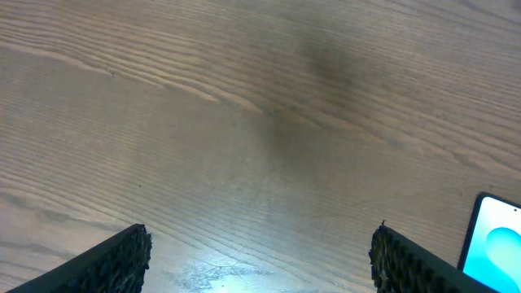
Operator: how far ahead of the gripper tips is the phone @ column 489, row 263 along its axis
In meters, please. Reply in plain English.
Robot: Only counting the approach direction, the phone @ column 489, row 263 is forward of the fingertip plane by 0.133 meters.
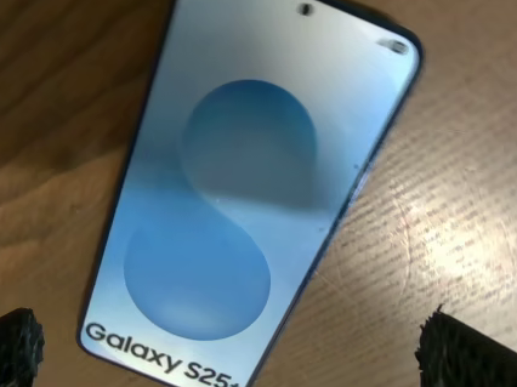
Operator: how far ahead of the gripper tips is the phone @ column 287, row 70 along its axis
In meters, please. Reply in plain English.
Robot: Only counting the approach direction, the phone @ column 287, row 70 is forward of the fingertip plane by 0.053 meters.
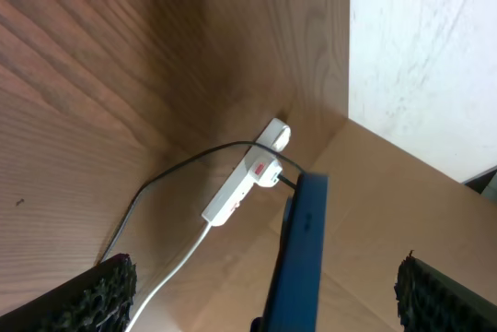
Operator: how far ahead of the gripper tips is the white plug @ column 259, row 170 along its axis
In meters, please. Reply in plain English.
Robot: Only counting the approach direction, the white plug @ column 259, row 170 is forward of the fingertip plane by 0.351 meters.
